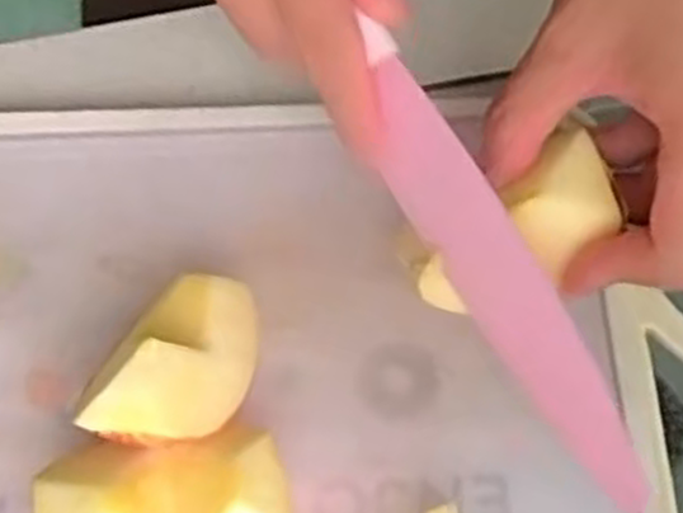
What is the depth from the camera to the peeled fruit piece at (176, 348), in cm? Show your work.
Edge pixels: (243, 283), (122, 441)
Actual span parallel to the image plane: about 6.5 cm
Span in the image = sqrt((243 - 122)^2 + (441 - 283)^2) = 199 px
Focal length: about 990 px
Depth = focal length * actual span / span in the image = 990 * 6.5 / 199 = 32.3 cm
